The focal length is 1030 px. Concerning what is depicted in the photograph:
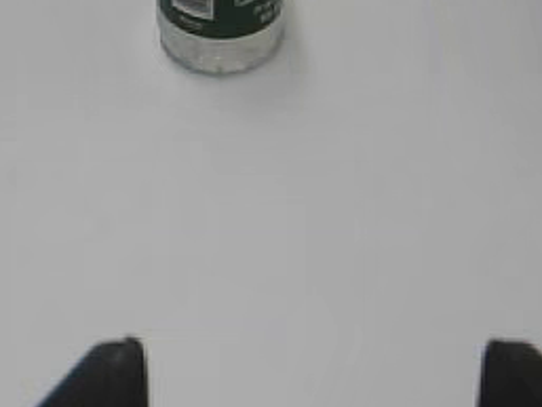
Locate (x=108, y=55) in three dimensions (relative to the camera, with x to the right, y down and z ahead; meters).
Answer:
(-0.074, -0.067, 0.470)

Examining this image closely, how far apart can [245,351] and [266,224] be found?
5.8 centimetres

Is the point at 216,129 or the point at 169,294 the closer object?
the point at 169,294

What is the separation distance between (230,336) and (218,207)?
60mm

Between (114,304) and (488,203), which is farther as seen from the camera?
(488,203)

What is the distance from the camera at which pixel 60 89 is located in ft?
1.49

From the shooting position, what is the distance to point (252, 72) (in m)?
0.47

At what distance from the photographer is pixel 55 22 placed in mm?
483

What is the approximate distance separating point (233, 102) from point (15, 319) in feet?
0.45

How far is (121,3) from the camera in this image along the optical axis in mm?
494

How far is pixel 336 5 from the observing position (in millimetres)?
502

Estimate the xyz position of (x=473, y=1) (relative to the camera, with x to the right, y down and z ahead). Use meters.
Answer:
(0.101, -0.101, 0.511)

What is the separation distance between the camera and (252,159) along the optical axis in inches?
17.12

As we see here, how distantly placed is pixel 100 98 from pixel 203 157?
0.06 metres

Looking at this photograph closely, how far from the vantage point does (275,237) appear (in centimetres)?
41.1

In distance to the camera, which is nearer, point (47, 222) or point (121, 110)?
point (47, 222)

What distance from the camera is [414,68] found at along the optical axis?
0.48 meters

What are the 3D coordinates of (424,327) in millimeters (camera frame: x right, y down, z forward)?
(57, 46, 388)

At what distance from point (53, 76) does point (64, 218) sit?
80 millimetres

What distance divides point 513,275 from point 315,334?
8.4cm

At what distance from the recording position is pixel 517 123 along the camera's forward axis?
457mm
